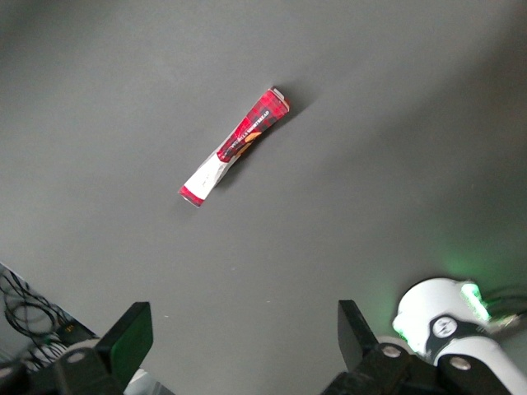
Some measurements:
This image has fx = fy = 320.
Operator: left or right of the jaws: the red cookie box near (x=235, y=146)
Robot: left
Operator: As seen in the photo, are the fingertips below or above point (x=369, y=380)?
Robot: above
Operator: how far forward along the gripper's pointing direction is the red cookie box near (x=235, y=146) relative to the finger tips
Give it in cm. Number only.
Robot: 30.8
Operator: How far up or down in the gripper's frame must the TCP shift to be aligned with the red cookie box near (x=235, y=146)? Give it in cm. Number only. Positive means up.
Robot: 8.1
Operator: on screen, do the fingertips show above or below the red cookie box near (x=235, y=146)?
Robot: below
